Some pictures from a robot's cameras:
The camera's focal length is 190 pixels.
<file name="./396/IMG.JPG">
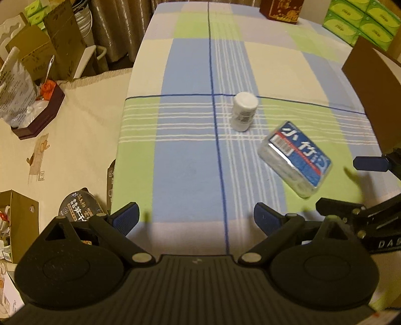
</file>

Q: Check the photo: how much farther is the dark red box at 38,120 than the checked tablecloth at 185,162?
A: 314mm
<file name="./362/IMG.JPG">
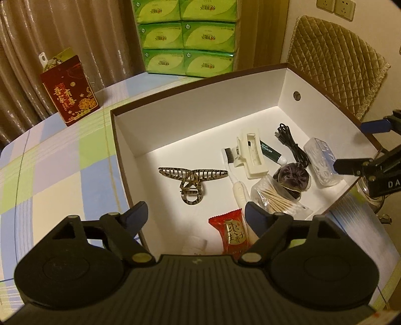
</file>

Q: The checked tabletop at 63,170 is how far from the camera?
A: 322mm
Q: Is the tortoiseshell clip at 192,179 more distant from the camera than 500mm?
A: no
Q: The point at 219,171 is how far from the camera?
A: 286mm
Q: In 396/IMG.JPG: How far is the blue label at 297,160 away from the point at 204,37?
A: 302mm
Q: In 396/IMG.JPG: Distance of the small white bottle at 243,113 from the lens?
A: 198mm
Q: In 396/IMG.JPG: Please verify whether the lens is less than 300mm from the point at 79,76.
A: no
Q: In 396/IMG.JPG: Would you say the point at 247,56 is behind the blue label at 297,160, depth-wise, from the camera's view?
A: yes
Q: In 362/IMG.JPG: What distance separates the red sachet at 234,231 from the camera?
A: 220mm
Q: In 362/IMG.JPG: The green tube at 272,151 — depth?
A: 308mm
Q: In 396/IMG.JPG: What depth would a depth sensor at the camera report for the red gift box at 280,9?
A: 358mm
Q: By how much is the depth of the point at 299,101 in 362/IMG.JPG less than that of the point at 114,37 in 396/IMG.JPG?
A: 836mm
